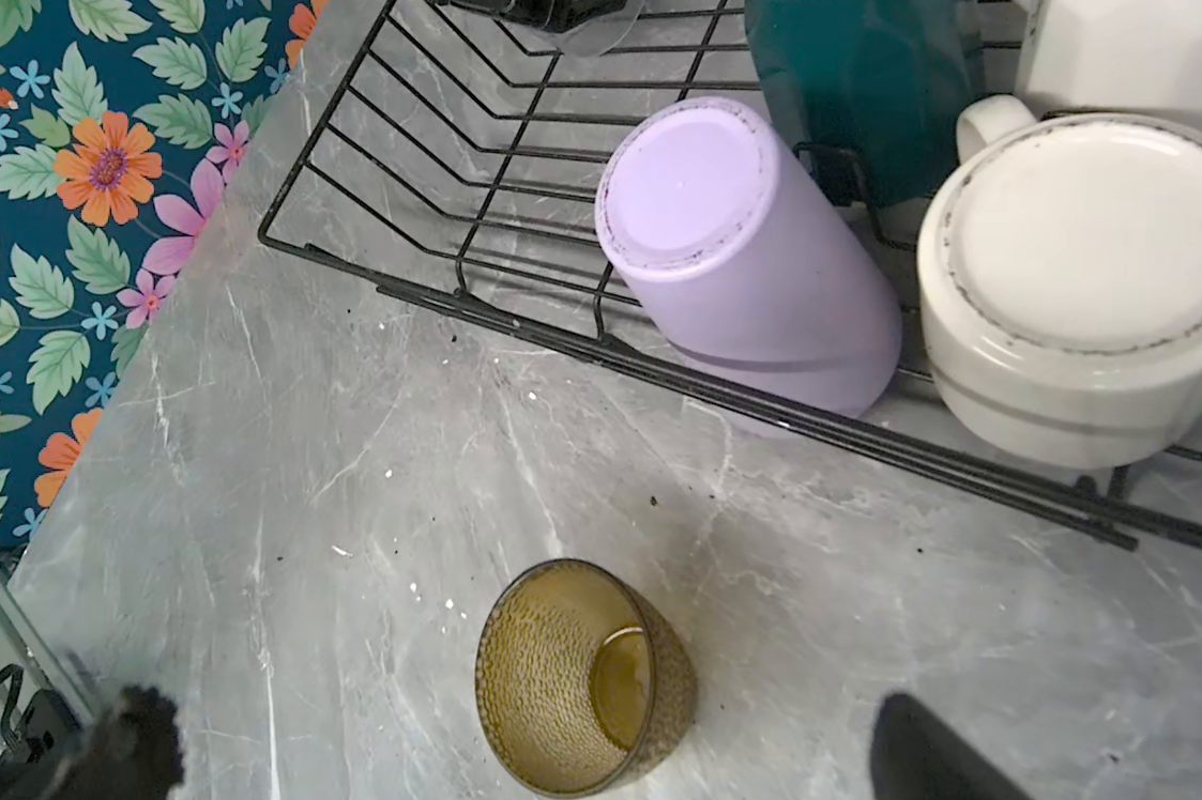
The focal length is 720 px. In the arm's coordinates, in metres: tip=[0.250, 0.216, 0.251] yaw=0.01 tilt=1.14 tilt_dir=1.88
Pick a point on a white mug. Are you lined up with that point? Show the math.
White mug: pixel (1099, 237)
Going straight down, the gripper lands at: (853, 790)
Gap right in the picture ~ 0.114 m
Gap up in the picture ~ 0.116 m
Picture right, in the arm's axes = (cos(yaw), sin(yaw)) = (cos(0.01), sin(0.01)) = (1.000, 0.010)
Picture up, in the arm's axes = (-sin(yaw), cos(yaw)) = (-0.010, 1.000)
Move = gap right * picture right + gap up * picture up = 0.114 * (1.000, 0.010) + 0.116 * (-0.010, 1.000) = (0.113, 0.117) m
Goal = tip + move = (0.250, 0.216) + (0.113, 0.117) = (0.363, 0.333) m
Length of the move = sqrt(0.113**2 + 0.117**2) = 0.163 m
Lined up (within 0.02 m)? 0.163 >= 0.02, so no
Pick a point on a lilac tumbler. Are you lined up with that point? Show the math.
Lilac tumbler: pixel (750, 273)
Going straight down, the gripper lands at: (853, 790)
Gap right in the picture ~ 0.028 m (measured parallel to the ground, though from here the point appears left of the landing spot)
Gap up in the picture ~ 0.117 m
Picture right, in the arm's axes = (cos(yaw), sin(yaw)) = (cos(0.01), sin(0.01)) = (1.000, 0.010)
Picture up, in the arm's axes = (-sin(yaw), cos(yaw)) = (-0.010, 1.000)
Move = gap right * picture right + gap up * picture up = 0.028 * (1.000, 0.010) + 0.117 * (-0.010, 1.000) = (0.027, 0.117) m
Goal = tip + move = (0.250, 0.216) + (0.027, 0.117) = (0.277, 0.333) m
Length of the move = sqrt(0.027**2 + 0.117**2) = 0.120 m
Lined up (within 0.02 m)? 0.120 >= 0.02, so no
